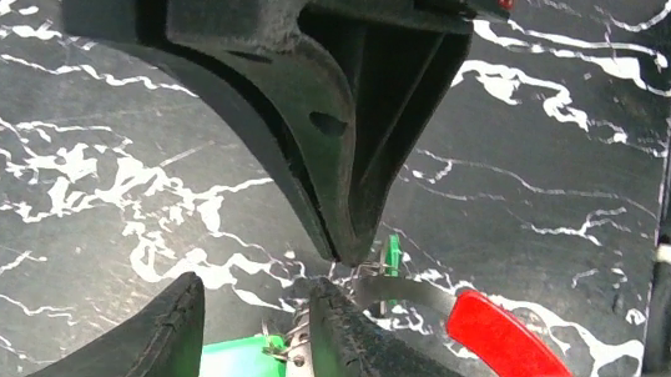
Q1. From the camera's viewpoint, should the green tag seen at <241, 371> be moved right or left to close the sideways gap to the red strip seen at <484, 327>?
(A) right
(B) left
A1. A

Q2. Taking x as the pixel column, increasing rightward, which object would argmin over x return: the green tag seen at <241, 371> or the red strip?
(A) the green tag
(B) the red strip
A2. A

